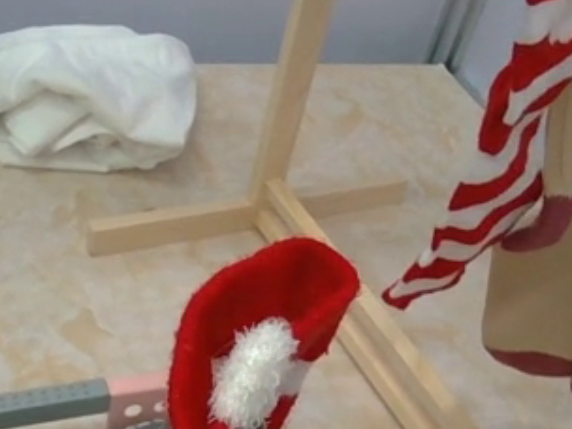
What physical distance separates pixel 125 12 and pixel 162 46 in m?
0.142

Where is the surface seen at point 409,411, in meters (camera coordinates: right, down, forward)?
(0.076, 0.123, 0.502)

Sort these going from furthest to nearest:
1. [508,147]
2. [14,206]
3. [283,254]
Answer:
[14,206], [508,147], [283,254]

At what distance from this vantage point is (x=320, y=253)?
156 millimetres

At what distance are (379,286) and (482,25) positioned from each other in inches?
16.72

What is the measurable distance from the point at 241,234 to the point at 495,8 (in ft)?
1.449

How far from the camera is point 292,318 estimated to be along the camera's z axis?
0.482ft

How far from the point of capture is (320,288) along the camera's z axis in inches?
6.11

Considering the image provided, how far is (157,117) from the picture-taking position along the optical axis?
0.627 meters

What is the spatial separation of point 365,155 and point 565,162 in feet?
1.240

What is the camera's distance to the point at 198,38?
2.789 ft

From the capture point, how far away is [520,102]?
310 mm

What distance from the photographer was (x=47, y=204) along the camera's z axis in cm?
59.4

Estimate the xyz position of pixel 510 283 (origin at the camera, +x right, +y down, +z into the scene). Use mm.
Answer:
(116, 37, 428)

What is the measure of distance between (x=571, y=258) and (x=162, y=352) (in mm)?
249

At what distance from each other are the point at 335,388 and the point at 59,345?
0.178 metres

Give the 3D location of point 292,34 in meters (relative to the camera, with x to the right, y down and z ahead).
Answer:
(0.003, -0.113, 0.538)

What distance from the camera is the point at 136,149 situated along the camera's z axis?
0.625 meters

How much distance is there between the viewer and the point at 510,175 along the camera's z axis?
34.7 centimetres

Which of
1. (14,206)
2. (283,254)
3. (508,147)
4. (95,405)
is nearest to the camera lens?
(283,254)

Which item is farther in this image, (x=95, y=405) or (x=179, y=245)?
(x=179, y=245)

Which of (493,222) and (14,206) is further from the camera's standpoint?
(14,206)
